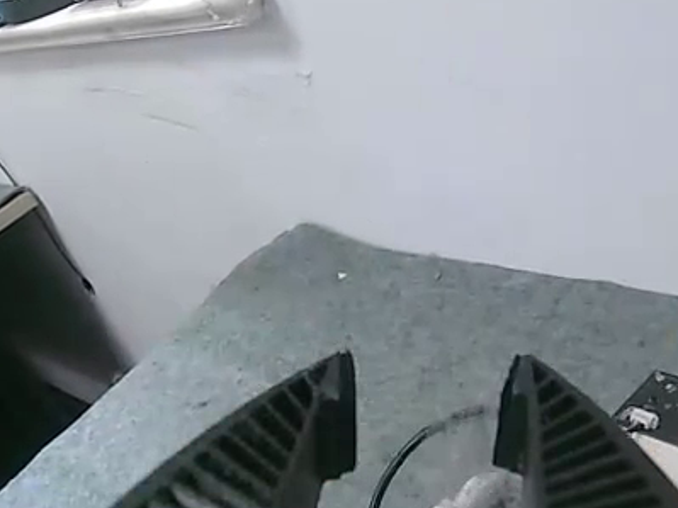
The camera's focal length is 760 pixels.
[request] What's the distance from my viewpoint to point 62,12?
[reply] 30.5 in
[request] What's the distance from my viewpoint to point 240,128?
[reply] 29.2 in
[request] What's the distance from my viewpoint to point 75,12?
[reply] 29.5 in
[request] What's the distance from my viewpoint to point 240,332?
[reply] 28.1 in
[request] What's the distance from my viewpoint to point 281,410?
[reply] 4.5 in
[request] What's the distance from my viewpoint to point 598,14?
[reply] 17.1 in
